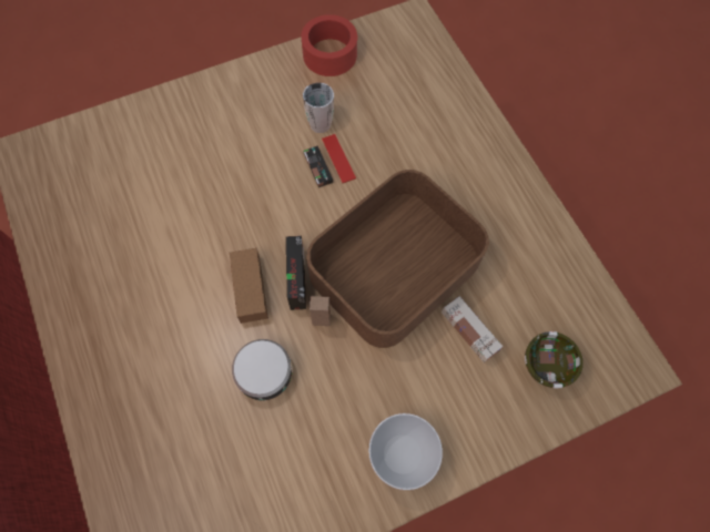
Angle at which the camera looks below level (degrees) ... 67°
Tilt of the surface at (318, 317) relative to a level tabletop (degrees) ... 90°
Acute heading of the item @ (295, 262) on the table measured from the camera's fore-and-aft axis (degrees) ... 6°
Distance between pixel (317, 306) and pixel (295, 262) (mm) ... 88 mm
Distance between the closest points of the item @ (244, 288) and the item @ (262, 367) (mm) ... 39 mm
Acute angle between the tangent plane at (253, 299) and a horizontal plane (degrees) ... 0°
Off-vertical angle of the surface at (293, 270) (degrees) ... 90°
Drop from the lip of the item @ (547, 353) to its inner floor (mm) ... 27 mm
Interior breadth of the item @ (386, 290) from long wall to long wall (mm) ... 182 mm
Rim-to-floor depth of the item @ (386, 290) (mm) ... 69 mm
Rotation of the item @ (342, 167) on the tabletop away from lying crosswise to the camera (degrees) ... 67°
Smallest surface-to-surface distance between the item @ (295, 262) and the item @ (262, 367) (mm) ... 61 mm
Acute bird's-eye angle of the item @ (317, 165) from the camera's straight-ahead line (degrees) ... 24°
